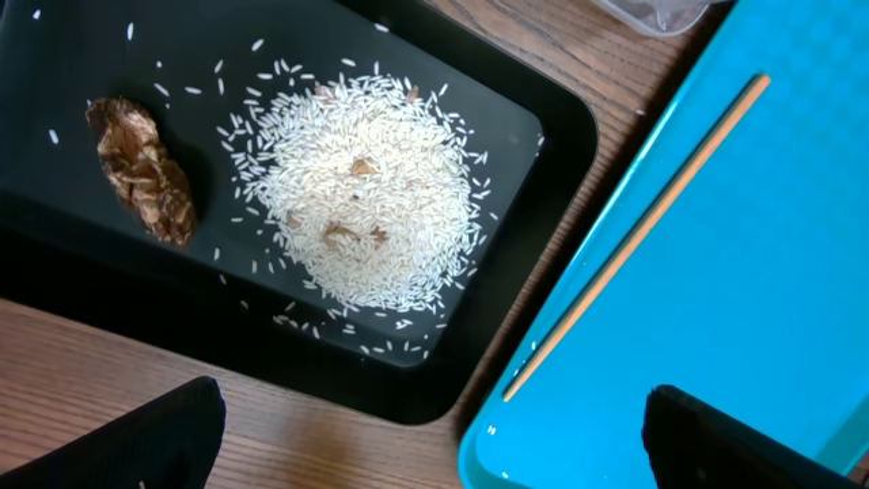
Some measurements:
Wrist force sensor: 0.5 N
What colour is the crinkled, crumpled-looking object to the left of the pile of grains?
It is brown.

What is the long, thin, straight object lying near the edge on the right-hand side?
A wooden stick

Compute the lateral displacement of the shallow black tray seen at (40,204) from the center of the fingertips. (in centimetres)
Roughly 19.0 cm to the left for the shallow black tray seen at (40,204).

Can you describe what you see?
A dark tray holding a pile of white rice-like grains and a crinkled brown object sits on a wooden surface beside a blue tray with a thin stick in it, with two black gripper fingers at the bottom edge.

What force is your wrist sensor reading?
0.5 N

